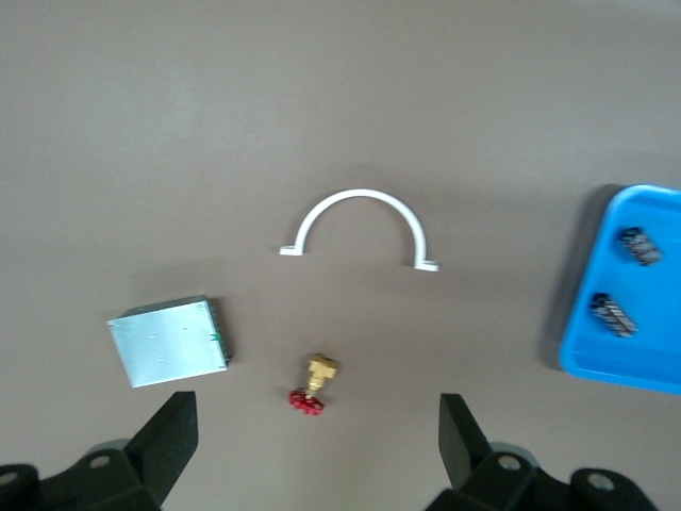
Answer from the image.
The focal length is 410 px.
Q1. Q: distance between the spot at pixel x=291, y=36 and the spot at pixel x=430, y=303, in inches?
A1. 14.8 in

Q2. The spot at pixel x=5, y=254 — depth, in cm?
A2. 53.6 cm

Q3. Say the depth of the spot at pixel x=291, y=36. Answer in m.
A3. 0.481 m

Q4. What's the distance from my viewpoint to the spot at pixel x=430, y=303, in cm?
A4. 56.1 cm

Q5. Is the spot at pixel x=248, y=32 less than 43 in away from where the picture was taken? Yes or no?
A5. Yes

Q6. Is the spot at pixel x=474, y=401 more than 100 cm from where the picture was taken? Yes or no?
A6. No

